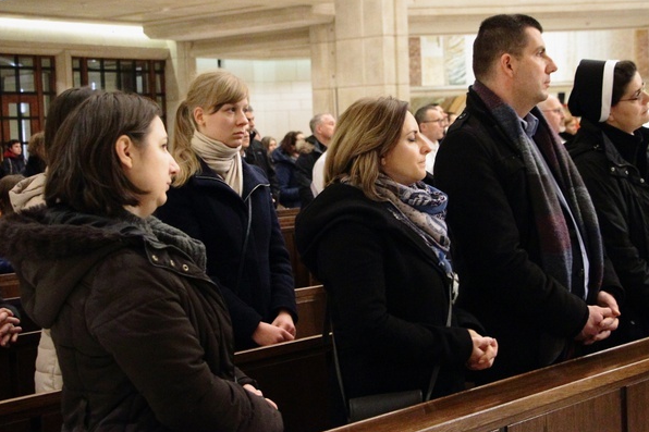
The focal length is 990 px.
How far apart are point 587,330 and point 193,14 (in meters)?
13.6

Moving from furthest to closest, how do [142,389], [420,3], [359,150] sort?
[420,3] > [359,150] > [142,389]

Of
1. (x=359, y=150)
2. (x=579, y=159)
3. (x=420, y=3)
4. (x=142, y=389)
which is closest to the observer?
(x=142, y=389)

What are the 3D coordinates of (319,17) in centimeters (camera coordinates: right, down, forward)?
(-8, -310, 1548)

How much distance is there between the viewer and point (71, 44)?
16578 millimetres

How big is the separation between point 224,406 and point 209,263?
58.0 inches

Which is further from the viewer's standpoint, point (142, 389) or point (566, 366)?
point (566, 366)

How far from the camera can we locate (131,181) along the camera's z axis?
2.05 meters

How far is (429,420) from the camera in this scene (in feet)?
7.59

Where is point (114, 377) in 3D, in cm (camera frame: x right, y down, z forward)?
(-41, 31, 195)

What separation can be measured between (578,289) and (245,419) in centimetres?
156

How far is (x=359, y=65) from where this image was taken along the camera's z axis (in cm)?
1551

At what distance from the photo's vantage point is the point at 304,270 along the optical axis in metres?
7.52

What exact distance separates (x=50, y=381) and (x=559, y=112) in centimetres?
471

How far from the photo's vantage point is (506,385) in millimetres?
2688

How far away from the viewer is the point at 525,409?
2.45m

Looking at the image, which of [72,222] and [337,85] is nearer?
[72,222]

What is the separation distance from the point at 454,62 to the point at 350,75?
4.97 metres

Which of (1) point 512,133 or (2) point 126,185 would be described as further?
(1) point 512,133

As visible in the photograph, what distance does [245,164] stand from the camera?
12.0ft

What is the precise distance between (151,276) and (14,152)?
36.7 ft

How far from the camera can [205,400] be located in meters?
1.92

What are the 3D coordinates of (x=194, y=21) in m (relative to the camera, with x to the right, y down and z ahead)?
(-2.16, -3.24, 16.48)
